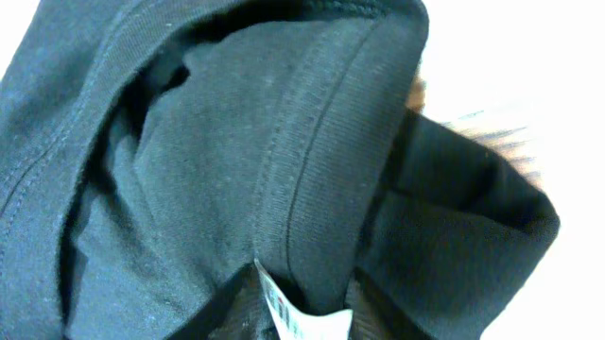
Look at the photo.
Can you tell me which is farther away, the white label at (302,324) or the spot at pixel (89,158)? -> The spot at pixel (89,158)
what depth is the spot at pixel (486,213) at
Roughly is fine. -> 106 millimeters
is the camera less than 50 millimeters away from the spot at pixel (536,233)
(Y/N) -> N
